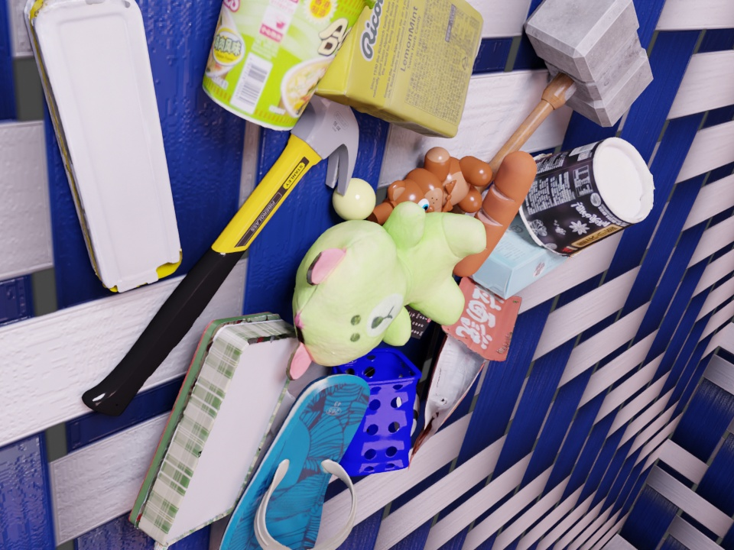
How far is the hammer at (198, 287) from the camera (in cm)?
57.7
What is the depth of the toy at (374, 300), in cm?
64.6
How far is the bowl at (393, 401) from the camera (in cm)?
88.1
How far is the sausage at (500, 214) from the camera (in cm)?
76.7
